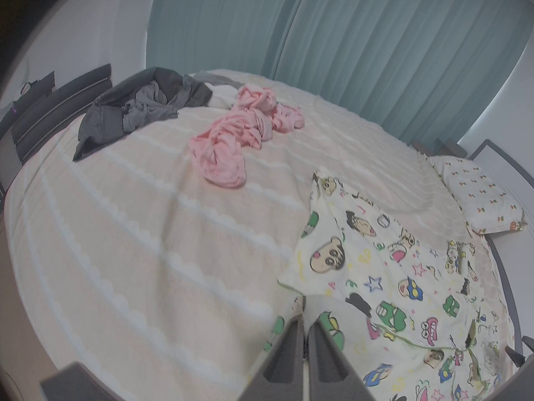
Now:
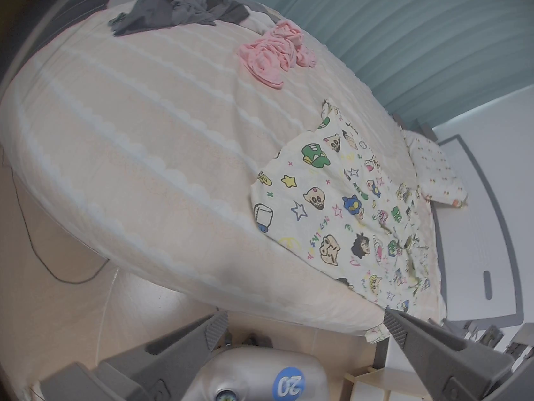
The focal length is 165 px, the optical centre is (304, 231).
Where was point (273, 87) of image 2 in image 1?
[230, 188]
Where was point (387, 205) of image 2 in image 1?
[436, 301]
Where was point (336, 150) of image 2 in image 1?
[337, 268]
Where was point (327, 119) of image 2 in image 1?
[314, 214]
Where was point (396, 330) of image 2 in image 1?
on the gripper
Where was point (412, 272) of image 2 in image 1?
[476, 377]
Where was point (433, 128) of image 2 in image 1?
[458, 142]
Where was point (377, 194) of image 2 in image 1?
[418, 297]
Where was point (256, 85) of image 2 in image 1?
[205, 196]
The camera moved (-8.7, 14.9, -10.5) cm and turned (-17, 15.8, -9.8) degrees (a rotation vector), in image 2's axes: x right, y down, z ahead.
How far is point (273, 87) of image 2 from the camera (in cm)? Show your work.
Same point in image 1: (230, 188)
Lens distortion: too large to triangulate
Depth by eye ≈ 27.5 cm
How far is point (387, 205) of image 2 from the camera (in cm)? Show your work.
Same point in image 1: (436, 301)
Lens distortion: too large to triangulate
Depth by eye ≈ 43.1 cm
